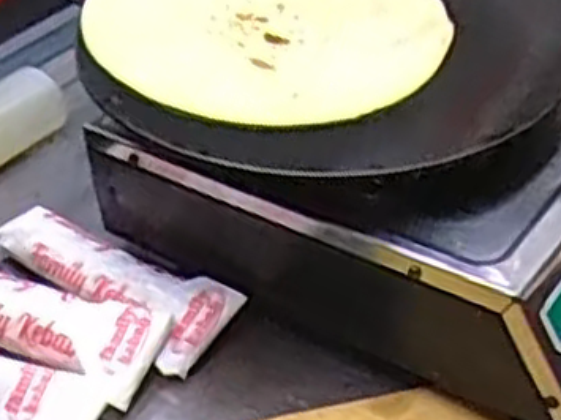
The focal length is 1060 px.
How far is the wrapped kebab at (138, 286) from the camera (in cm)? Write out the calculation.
Edges: (28, 209), (209, 348)
True size ~ 16.0 cm
Apparent size = sqrt((209 - 28)**2 + (348 - 209)**2) = 228 px
Depth = focal length * true size / apparent size = 1060 * 16.0 / 228 = 74.4 cm
